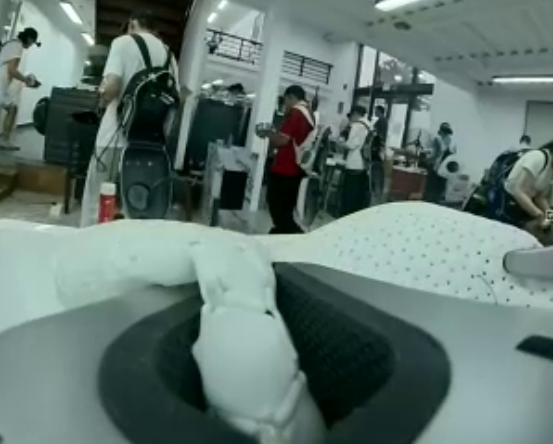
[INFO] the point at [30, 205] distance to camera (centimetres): 207.2
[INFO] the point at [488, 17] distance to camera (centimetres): 230.5
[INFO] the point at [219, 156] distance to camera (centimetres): 264.5
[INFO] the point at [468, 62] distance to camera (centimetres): 377.2
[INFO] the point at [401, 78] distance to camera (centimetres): 462.0
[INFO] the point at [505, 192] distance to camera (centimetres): 176.4
